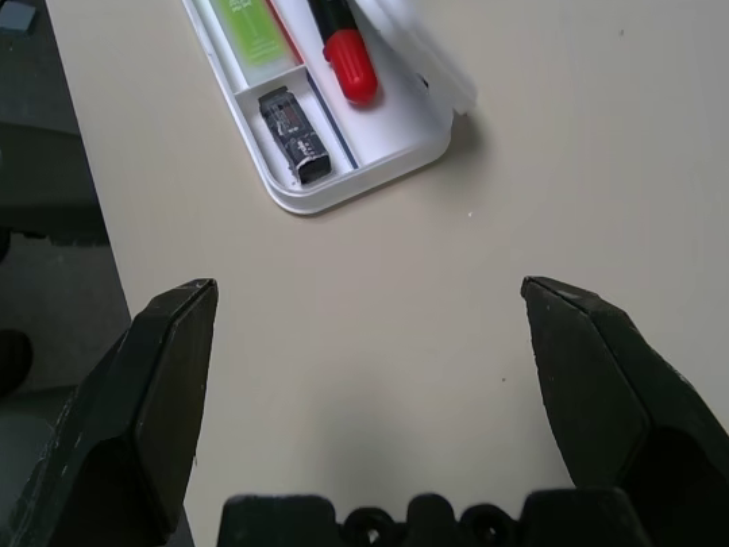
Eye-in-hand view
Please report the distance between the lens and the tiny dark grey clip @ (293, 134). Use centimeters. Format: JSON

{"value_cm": 22.9}

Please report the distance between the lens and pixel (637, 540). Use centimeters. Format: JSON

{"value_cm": 6.0}

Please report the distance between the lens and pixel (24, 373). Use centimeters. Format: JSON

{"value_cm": 91.5}

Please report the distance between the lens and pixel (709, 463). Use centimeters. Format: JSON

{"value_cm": 7.4}

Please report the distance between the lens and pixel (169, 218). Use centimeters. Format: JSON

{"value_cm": 22.8}

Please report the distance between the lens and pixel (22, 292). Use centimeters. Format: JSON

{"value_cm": 98.2}

